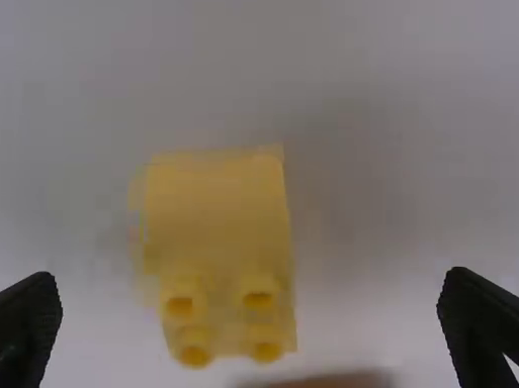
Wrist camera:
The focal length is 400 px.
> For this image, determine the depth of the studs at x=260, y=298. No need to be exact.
0.09 m
